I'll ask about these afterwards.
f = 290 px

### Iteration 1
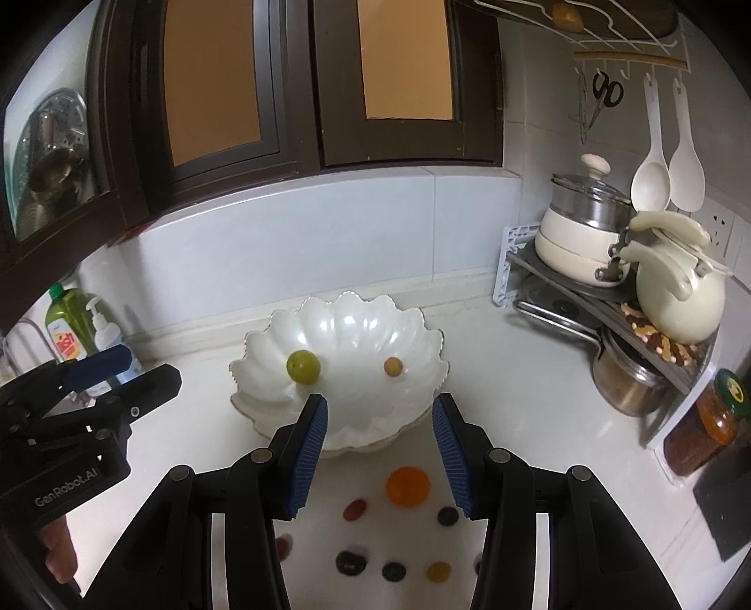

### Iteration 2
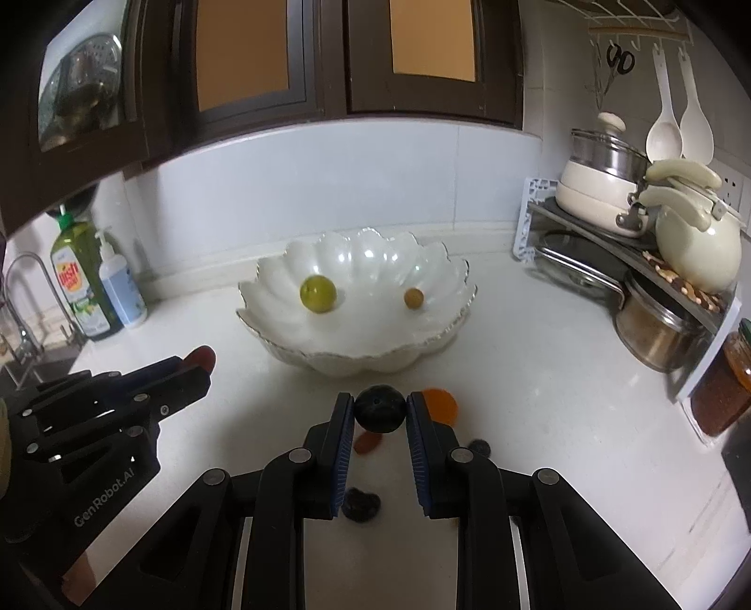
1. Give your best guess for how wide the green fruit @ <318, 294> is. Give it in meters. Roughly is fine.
Something like 0.05 metres.
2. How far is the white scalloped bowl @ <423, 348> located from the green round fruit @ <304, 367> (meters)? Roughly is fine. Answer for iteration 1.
Approximately 0.16 metres.
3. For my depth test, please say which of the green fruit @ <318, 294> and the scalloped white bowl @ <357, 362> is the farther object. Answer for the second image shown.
I think the green fruit.
